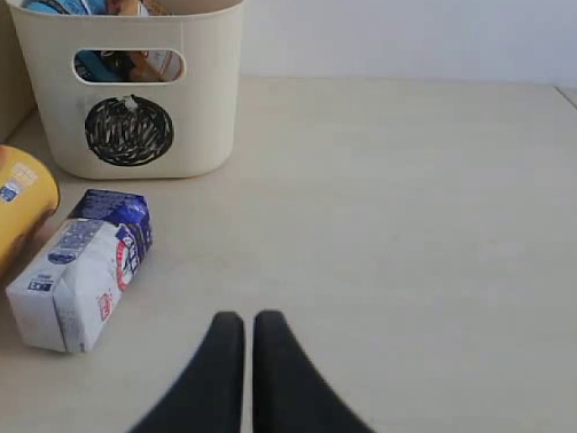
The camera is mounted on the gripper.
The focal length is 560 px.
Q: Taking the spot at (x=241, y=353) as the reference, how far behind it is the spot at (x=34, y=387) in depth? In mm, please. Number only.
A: 208
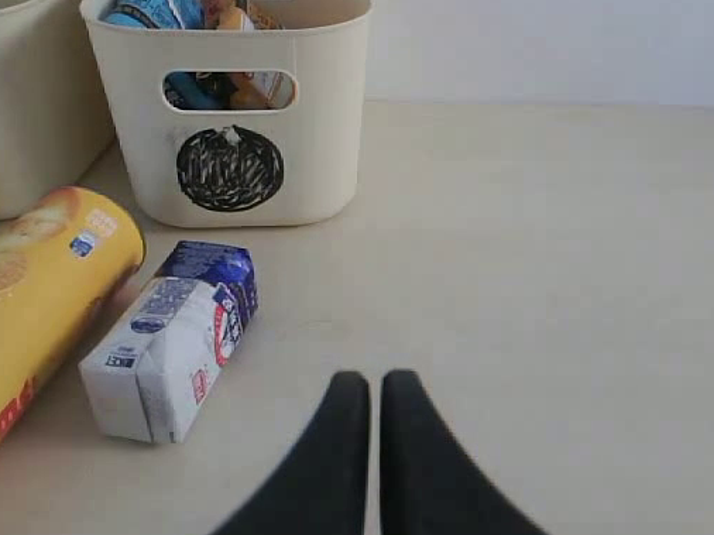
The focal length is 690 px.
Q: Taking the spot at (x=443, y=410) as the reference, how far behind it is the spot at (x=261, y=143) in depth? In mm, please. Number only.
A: 83
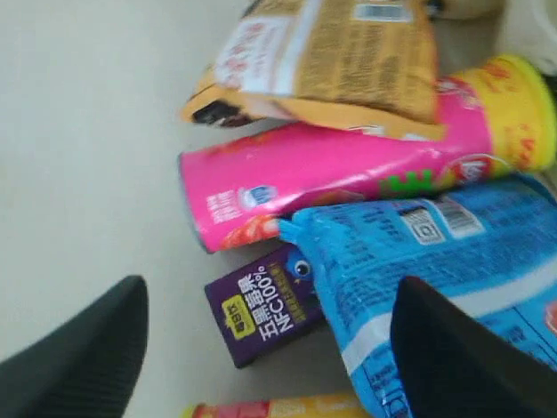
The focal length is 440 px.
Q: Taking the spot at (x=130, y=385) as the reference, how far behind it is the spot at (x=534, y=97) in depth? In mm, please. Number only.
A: 124
